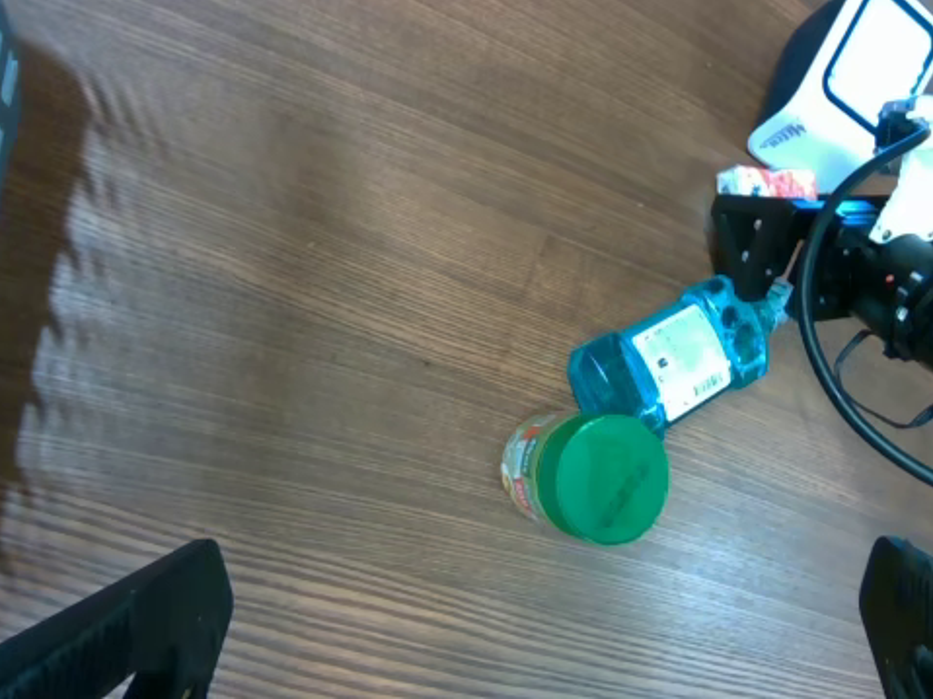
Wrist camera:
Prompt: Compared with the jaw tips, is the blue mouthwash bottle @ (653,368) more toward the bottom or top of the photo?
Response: Top.

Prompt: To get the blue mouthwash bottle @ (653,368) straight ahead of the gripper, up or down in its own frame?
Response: Down.

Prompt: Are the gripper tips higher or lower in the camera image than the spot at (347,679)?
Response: Higher.

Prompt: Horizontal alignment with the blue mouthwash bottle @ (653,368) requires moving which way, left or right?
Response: Right.

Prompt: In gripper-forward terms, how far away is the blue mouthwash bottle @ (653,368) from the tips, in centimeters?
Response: 27 cm.

